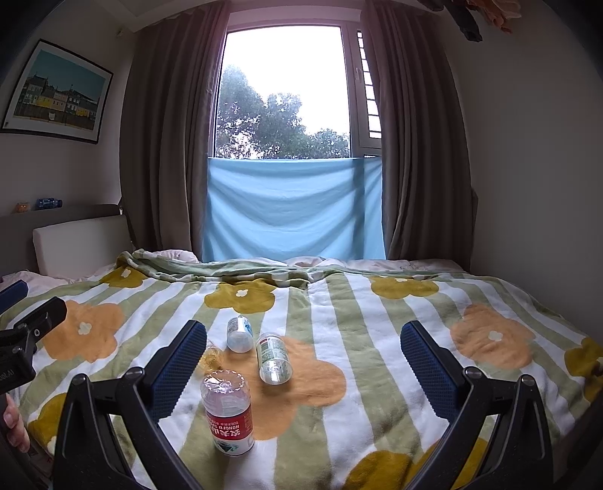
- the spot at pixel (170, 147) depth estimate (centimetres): 99.2
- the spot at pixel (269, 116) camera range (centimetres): 121.6
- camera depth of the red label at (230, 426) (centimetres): 21.9
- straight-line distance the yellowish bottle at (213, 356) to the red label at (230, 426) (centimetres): 21.7
